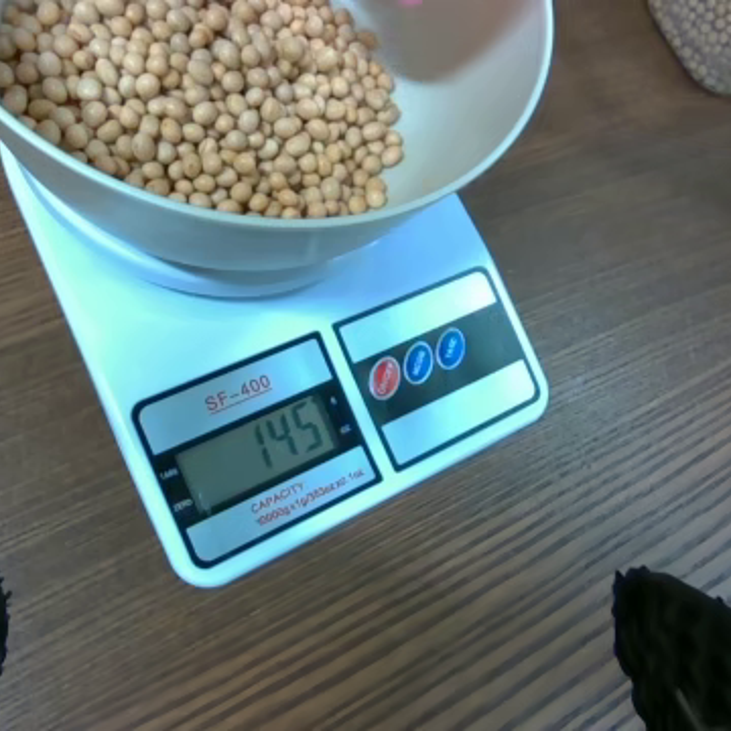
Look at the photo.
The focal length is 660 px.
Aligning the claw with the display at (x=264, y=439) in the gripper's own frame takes 2.0 centimeters left and 4.4 centimeters down.
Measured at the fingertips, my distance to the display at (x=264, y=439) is 12.3 centimeters.
